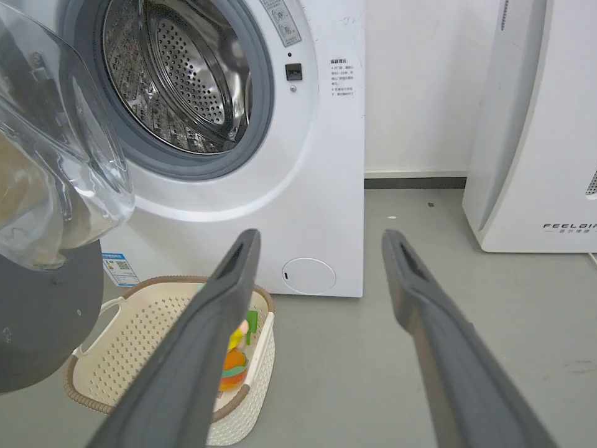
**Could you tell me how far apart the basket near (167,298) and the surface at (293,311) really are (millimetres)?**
259 millimetres

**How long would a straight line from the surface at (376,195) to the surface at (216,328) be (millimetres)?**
1005 millimetres

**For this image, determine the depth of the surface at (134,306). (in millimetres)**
584 millimetres

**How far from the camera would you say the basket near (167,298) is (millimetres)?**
615 millimetres

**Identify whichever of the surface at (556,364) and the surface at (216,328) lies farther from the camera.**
The surface at (556,364)

